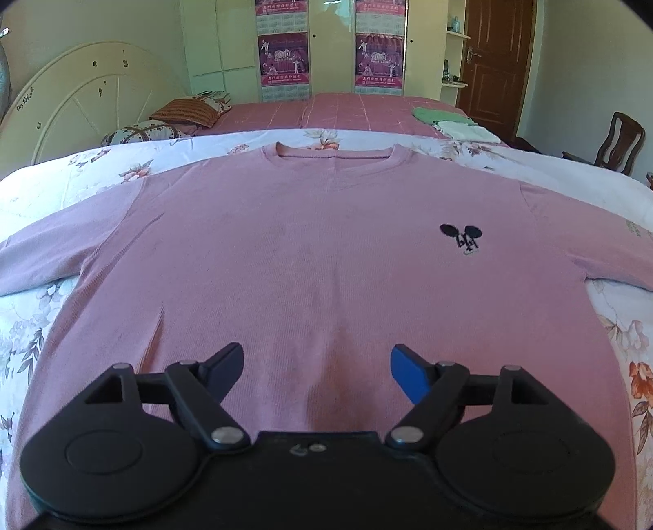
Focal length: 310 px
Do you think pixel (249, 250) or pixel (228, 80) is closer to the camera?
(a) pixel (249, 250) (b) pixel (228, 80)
a

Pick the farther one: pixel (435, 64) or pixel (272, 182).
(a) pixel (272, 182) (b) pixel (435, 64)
b

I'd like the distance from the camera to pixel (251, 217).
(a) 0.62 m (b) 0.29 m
b

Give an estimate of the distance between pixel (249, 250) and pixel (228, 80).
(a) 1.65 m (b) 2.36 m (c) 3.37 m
b

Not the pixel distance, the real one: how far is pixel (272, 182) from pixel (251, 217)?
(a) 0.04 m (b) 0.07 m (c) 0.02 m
b

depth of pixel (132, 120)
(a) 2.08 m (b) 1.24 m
b

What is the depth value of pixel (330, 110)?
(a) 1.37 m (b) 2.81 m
a

